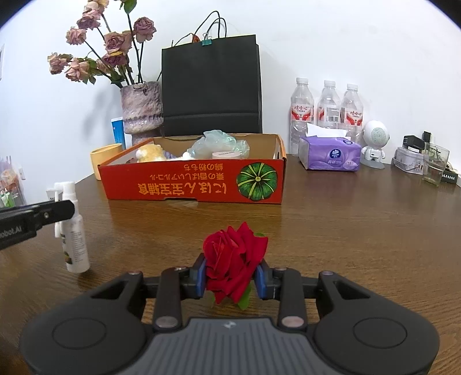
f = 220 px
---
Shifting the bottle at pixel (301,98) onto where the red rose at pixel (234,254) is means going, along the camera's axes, 0.185 meters left, 0.316 meters down and 0.368 meters back.
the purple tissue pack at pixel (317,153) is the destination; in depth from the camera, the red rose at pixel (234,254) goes farther
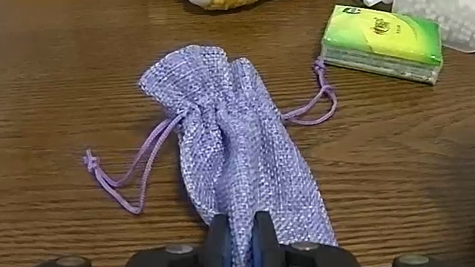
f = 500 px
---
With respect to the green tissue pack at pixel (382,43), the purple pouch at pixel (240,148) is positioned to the left in the frame.
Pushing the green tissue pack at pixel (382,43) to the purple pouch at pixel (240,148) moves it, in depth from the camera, closer
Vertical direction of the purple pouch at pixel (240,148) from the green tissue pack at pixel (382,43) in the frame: down
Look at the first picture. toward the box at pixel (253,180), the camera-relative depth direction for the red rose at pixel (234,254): farther
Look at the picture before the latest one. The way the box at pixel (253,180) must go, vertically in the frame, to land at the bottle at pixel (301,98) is up.
